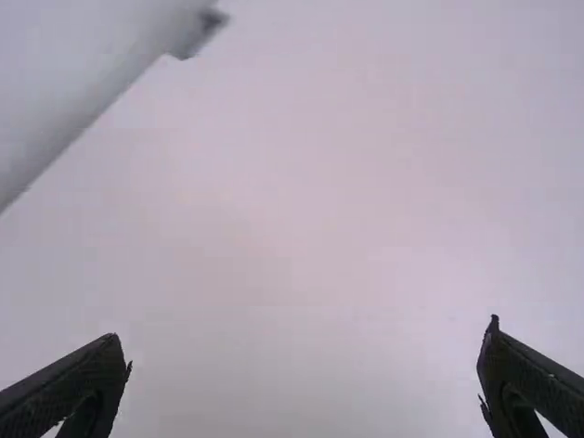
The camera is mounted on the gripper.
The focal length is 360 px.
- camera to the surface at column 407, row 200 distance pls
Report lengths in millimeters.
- 243mm.
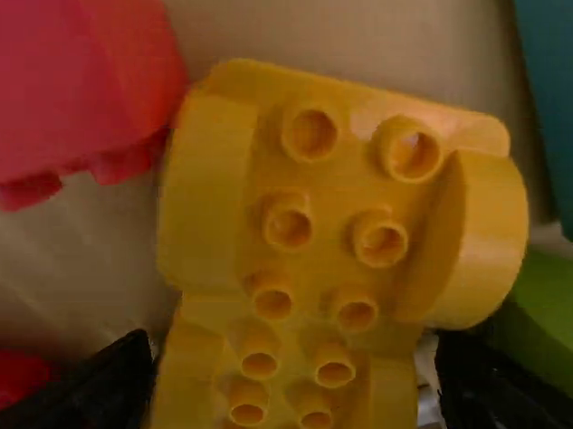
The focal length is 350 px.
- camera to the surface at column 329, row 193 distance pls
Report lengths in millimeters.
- 60mm.
